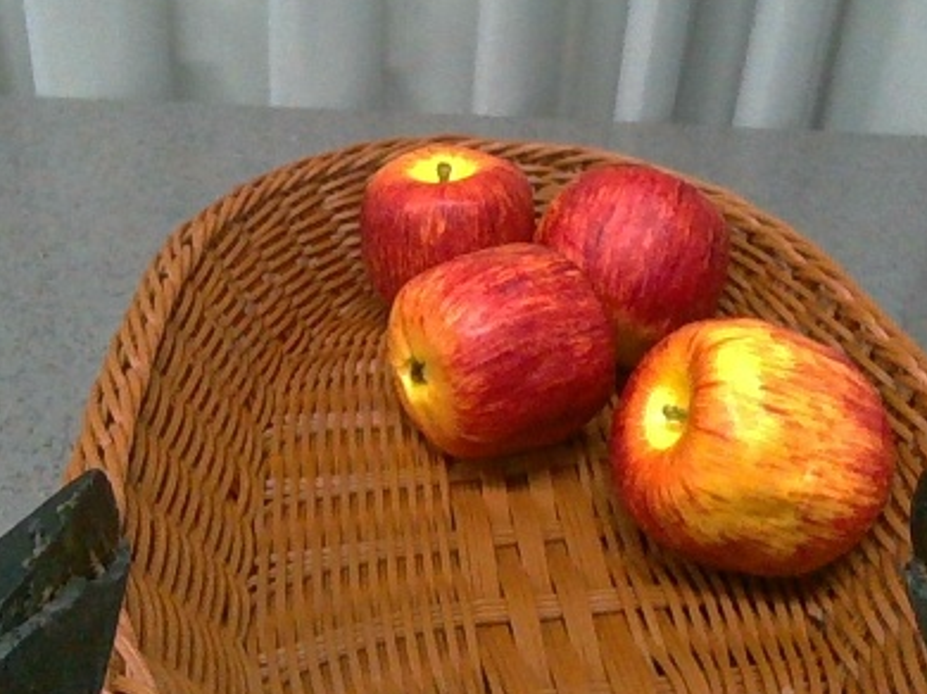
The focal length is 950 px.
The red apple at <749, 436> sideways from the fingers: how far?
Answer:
Right 2.9 inches.
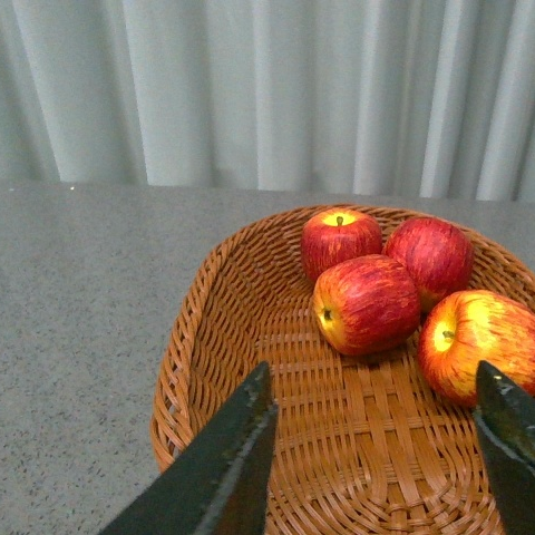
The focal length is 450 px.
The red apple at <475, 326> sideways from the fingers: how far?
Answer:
Right 2.8 inches.
